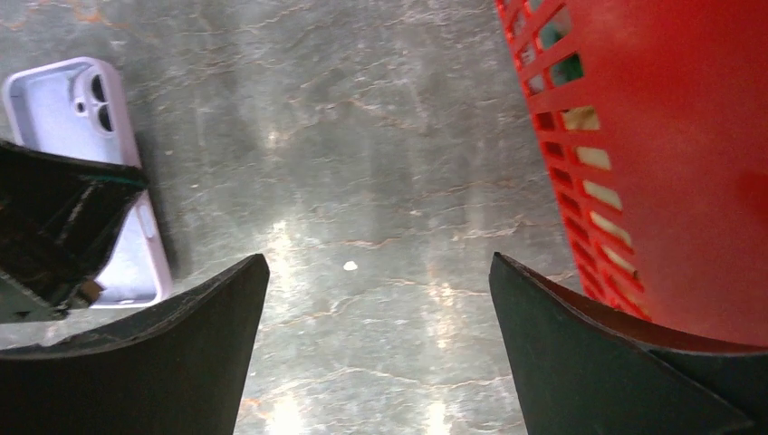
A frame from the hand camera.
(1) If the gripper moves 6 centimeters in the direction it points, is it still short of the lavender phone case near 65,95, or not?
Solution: Yes
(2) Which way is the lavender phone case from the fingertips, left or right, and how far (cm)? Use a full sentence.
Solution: Laterally, the lavender phone case lies away from the gripper tips by 19.6 centimeters to the left.
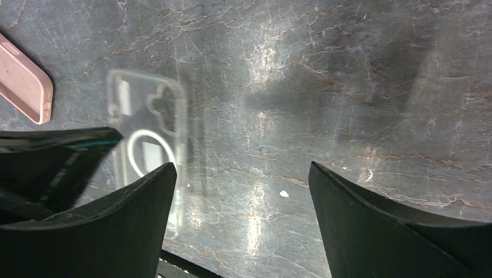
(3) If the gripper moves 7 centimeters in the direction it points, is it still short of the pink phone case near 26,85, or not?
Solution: Yes
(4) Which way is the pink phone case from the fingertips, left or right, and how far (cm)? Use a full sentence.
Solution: Laterally, the pink phone case lies away from the gripper tips by 24.9 centimeters to the left.
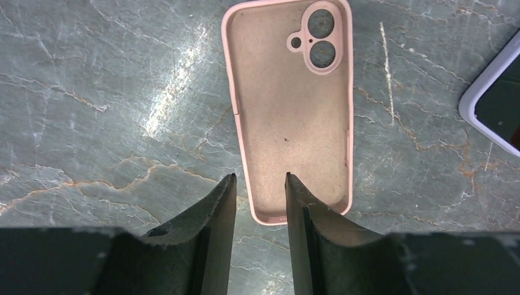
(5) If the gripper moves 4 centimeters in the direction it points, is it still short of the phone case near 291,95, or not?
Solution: Yes
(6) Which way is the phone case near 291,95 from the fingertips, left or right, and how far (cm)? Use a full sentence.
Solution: Laterally, the phone case near 291,95 lies away from the gripper tips by 2.0 centimeters to the right.
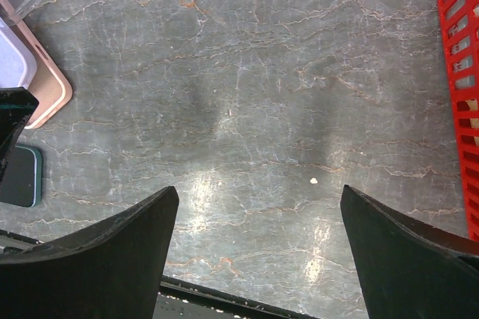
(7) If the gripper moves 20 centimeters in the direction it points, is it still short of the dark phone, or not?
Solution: No
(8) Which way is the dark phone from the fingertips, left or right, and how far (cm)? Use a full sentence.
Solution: Laterally, the dark phone lies away from the gripper tips by 27.8 centimeters to the left.
